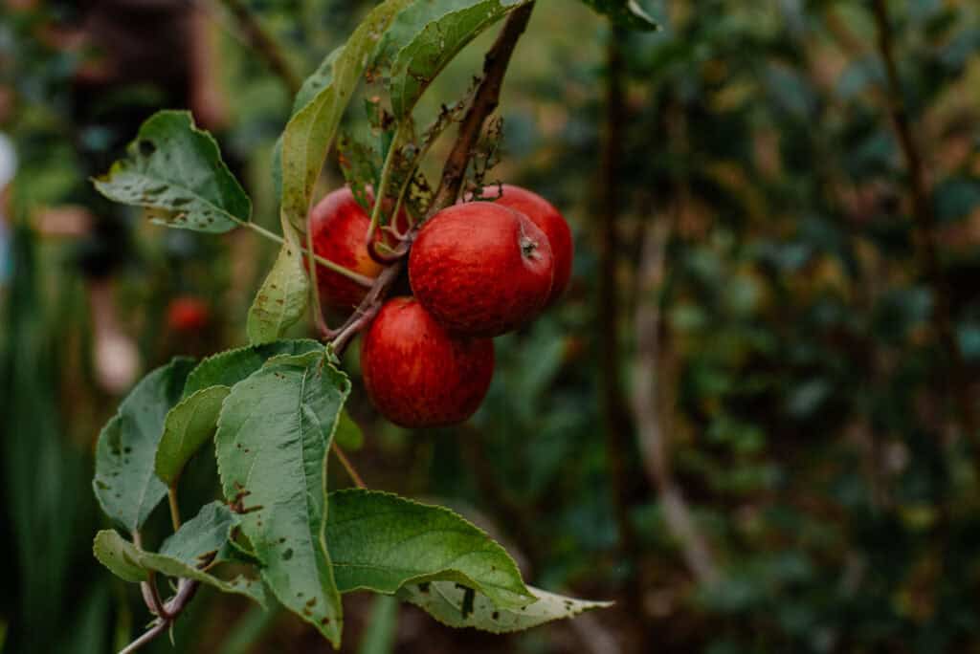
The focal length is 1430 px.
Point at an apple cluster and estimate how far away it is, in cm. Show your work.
Pixel: (447, 295)
Opposite edges: (361, 360), (557, 209)
Span in pixels = √((557 − 361)² + (360 − 209)²) = 247 px
Real span ≈ 11.4 cm
Depth = focal length × real span / span in pixels = 1430 × 11.4 / 247 = 66.0 cm
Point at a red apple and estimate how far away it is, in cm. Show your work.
Pixel: (481, 269)
Opposite edges: (409, 255), (551, 280)
Span in pixels = √((551 − 409)² + (280 − 255)²) = 144 px
Real span ≈ 6.5 cm
Depth = focal length × real span / span in pixels = 1430 × 6.5 / 144 = 64.5 cm
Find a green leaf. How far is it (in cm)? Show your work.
Pixel: (285, 476)
Opposite edges: (277, 359), (323, 635)
Span in pixels = √((323 − 277)² + (635 − 359)²) = 280 px
Real span ≈ 11.2 cm
Depth = focal length × real span / span in pixels = 1430 × 11.2 / 280 = 57.2 cm
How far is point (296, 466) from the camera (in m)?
0.570
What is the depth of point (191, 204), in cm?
71.1
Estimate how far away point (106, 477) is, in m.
0.717
